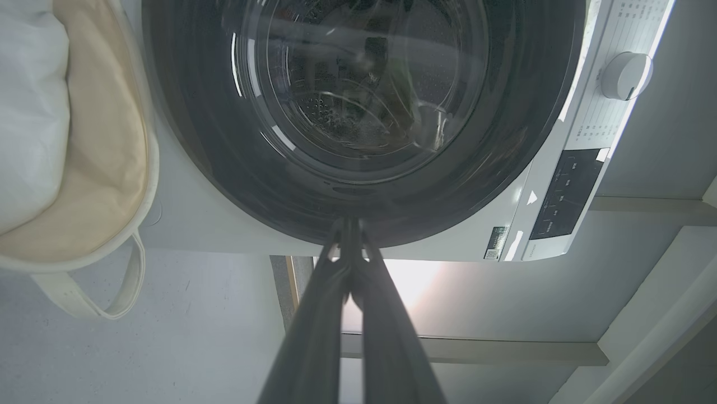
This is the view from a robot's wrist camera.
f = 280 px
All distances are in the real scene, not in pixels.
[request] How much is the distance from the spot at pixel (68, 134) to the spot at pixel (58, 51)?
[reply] The spot at pixel (58, 51) lies at a distance from the spot at pixel (68, 134) of about 10.3cm.
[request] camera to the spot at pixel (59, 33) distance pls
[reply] The range from the camera to the spot at pixel (59, 33) is 30.7cm.
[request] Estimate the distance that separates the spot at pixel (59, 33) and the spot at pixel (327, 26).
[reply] Taking depth into account, the spot at pixel (59, 33) and the spot at pixel (327, 26) are 32.5cm apart.
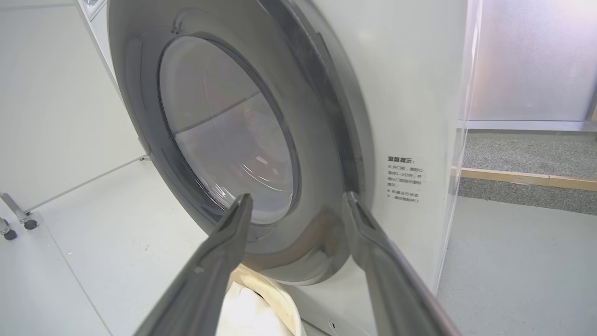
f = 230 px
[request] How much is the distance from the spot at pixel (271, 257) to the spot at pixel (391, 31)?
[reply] The spot at pixel (391, 31) lies at a distance from the spot at pixel (271, 257) of about 36.2cm.
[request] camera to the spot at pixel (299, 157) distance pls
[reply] The range from the camera to the spot at pixel (299, 157) is 25.2cm.
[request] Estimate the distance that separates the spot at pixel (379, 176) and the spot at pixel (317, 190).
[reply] Taking depth into account, the spot at pixel (379, 176) and the spot at pixel (317, 190) are 6.7cm apart.
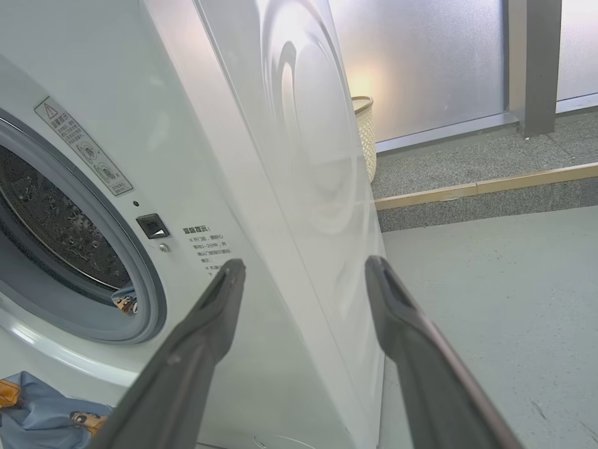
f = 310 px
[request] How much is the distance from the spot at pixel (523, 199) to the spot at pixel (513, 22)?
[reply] The spot at pixel (513, 22) lies at a distance from the spot at pixel (523, 199) of about 51.5cm.
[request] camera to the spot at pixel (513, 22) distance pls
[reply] The range from the camera to the spot at pixel (513, 22) is 84.7cm.
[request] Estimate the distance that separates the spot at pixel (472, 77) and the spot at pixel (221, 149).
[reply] Taking depth into account, the spot at pixel (472, 77) and the spot at pixel (221, 149) are 110.1cm apart.
